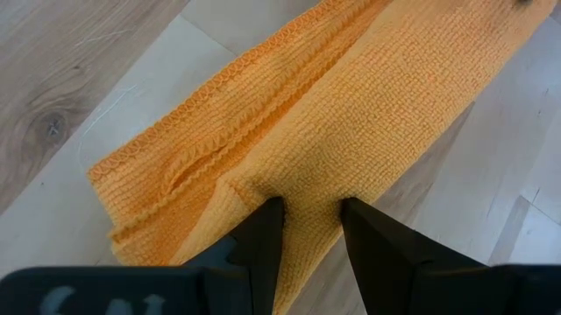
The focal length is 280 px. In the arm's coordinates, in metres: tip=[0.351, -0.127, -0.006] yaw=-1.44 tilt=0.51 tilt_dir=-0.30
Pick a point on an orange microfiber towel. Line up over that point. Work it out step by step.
Orange microfiber towel: pixel (307, 126)
Where the gripper would land: (309, 209)
Error right in the picture ≈ -0.003 m
Error up in the picture ≈ 0.030 m
Picture right, in the arm's axes = (cos(yaw), sin(yaw)) = (cos(-1.44), sin(-1.44)) = (0.130, -0.991)
Picture up, in the arm's axes = (-sin(yaw), cos(yaw)) = (0.991, 0.130)
Move = error right × picture right + error up × picture up = -0.003 × (0.130, -0.991) + 0.030 × (0.991, 0.130) = (0.029, 0.007) m
Goal = tip + move = (0.351, -0.127) + (0.029, 0.007) = (0.380, -0.120) m
Distance to move = √(0.029² + 0.007²) = 0.030 m
Already lined up (within 0.02 m)? 0.030 ≥ 0.02, so no
